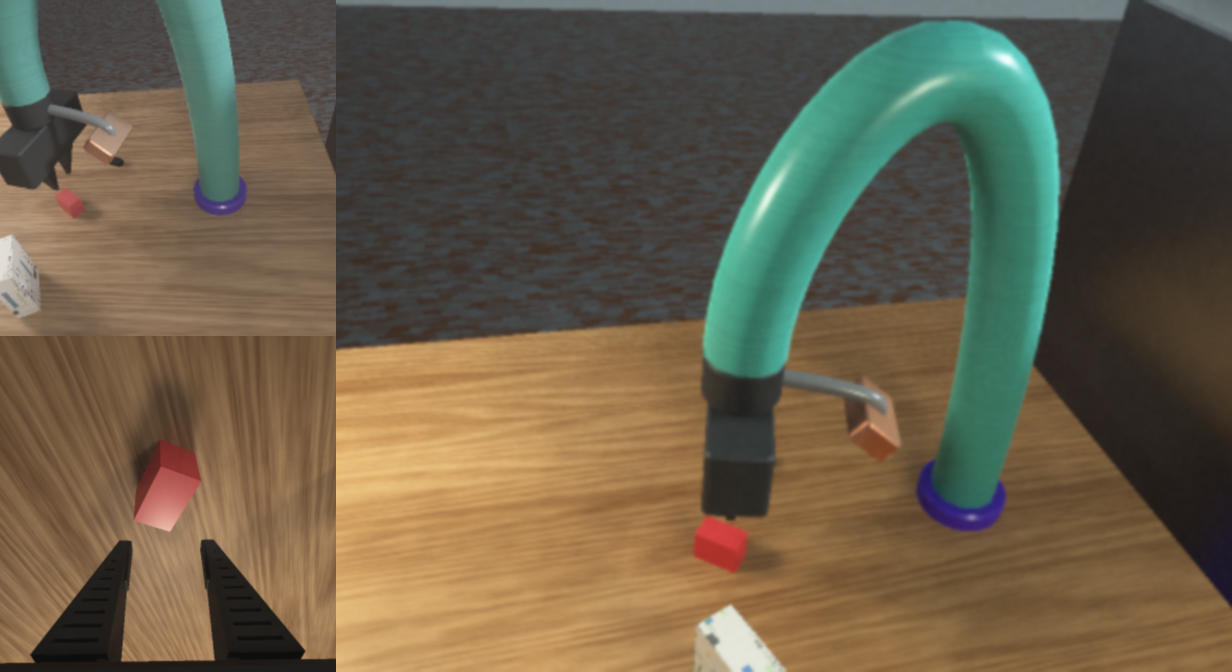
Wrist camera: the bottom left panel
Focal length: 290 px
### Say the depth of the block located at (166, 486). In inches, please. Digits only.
6.5

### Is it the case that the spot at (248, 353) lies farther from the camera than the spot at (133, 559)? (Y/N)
N

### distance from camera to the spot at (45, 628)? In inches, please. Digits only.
12.5

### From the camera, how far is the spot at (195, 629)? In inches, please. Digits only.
13.0

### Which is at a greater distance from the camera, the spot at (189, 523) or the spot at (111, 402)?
spot at (189, 523)

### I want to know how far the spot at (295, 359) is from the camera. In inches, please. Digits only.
6.1

